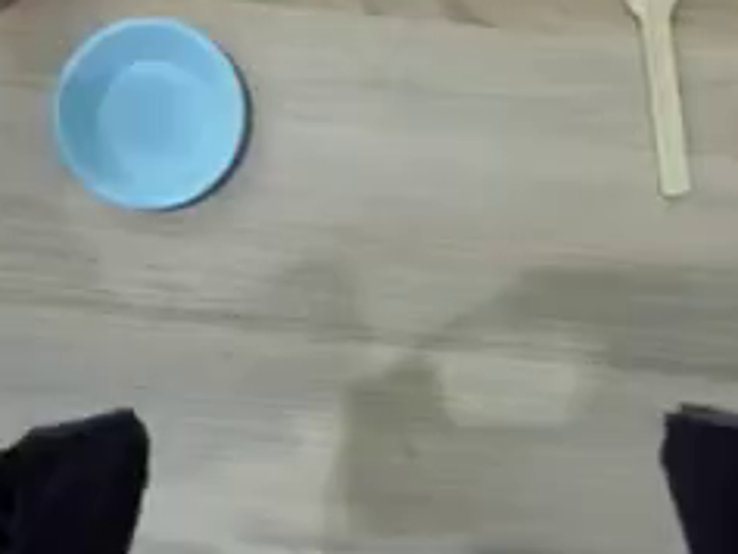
1. How far back from the lens is the spot at pixel x=85, y=387? (in cm)
49 centimeters
2. The spot at pixel x=144, y=312 is how far from the camera? (in cm)
49 centimeters
3. Estimate the distance from the camera to the spot at pixel x=309, y=365. (in cm)
48 centimeters
4. Find the distance between the spot at pixel x=661, y=350 and the camera. (in cm)
48 centimeters
5. Depth to the spot at pixel x=686, y=347, please. (in cm)
48 centimeters
6. Judge whether the spot at pixel x=194, y=440 lies more than 30 centimeters away from the camera. Reply YES or NO.
YES
7. What distance separates the spot at pixel x=263, y=403 from the camera? (in cm)
48 centimeters
